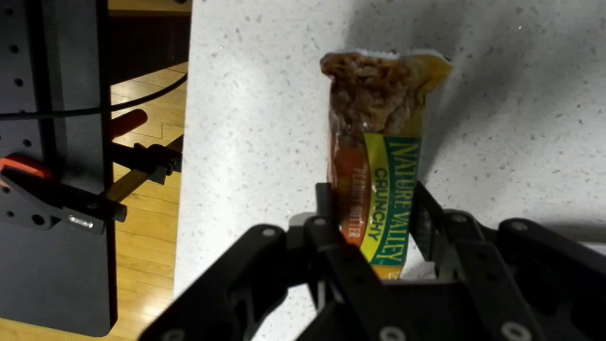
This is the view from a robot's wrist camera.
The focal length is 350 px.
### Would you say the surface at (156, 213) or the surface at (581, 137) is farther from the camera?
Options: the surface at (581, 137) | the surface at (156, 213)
the surface at (156, 213)

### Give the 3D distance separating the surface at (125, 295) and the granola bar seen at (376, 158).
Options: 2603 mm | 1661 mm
1661 mm

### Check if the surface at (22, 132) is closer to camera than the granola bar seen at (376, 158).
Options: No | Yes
No

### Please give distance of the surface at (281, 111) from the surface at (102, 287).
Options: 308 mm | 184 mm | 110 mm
308 mm

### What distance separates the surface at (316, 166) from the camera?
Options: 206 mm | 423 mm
206 mm

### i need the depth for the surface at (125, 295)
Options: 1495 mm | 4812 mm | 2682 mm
1495 mm

